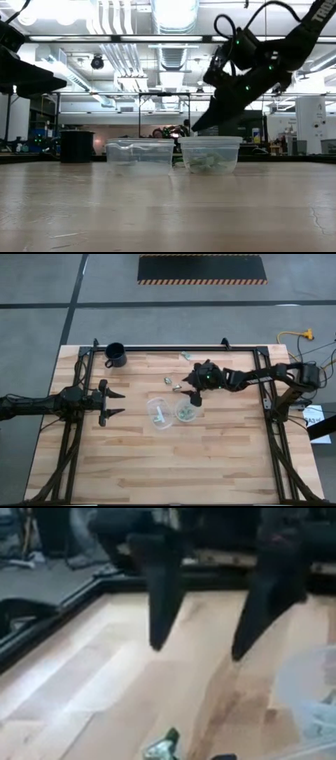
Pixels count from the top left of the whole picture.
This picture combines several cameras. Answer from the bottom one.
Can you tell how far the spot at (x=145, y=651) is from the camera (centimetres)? 57.1 centimetres
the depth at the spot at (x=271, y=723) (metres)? 0.410 metres
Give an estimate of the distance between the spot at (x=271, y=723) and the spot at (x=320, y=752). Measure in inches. 2.1 inches
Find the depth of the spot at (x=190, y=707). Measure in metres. 0.450 metres
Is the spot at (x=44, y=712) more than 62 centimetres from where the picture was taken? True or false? false
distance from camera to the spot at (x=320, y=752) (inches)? 14.4 inches
